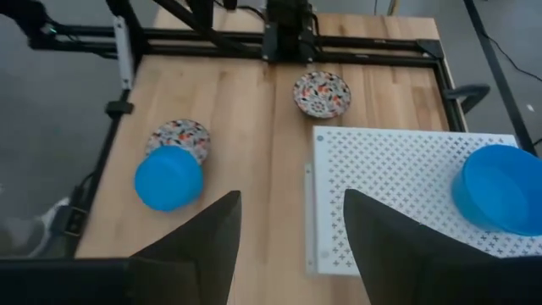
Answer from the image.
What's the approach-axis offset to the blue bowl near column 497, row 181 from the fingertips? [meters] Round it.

It's 0.25 meters.

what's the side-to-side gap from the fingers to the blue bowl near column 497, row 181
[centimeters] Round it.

Looks like 32 centimeters to the right.

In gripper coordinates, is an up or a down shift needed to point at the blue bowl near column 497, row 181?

You'd move down.

